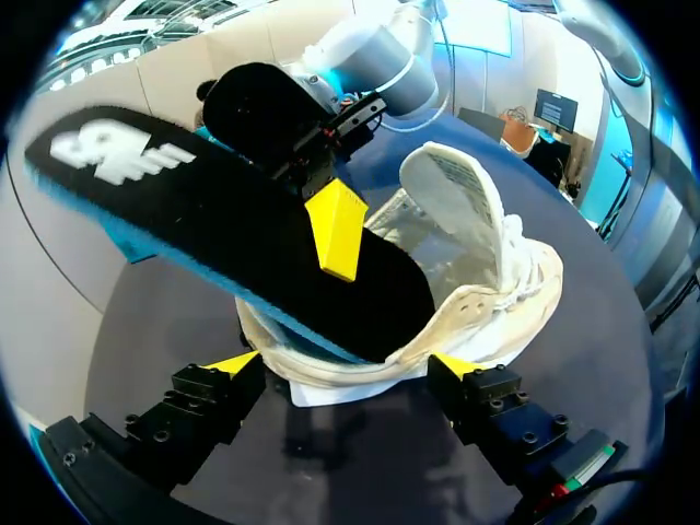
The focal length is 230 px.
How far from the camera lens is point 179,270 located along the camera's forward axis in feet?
0.962

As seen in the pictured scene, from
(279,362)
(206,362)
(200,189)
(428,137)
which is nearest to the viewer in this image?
(200,189)

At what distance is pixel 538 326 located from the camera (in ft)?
0.451

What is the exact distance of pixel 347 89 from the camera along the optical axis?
21.1 centimetres

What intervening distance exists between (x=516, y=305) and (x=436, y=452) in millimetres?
128

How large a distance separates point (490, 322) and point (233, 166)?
0.543 ft

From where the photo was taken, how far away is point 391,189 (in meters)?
0.350

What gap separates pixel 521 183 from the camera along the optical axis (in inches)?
13.62

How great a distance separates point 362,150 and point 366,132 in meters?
0.375

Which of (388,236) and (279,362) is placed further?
(388,236)

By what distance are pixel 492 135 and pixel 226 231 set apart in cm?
161.2

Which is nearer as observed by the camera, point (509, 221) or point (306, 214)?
point (306, 214)

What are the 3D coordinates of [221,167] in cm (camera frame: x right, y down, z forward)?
(-4.7, -3.7, 7.0)

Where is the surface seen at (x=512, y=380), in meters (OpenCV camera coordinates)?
(0.061, 0.041, 0.062)

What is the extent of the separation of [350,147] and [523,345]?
8.05 inches

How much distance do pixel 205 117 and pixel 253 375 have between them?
0.155 metres

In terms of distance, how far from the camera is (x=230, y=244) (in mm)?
64

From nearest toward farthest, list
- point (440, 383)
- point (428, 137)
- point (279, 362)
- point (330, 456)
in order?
point (440, 383) → point (279, 362) → point (330, 456) → point (428, 137)

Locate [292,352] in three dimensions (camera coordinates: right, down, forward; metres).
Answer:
(-0.028, 0.043, 0.109)

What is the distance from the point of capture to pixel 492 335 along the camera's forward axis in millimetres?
131

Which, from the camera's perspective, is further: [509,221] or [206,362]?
[206,362]

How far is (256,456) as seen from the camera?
136 millimetres

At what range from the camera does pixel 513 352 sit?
14.4 centimetres
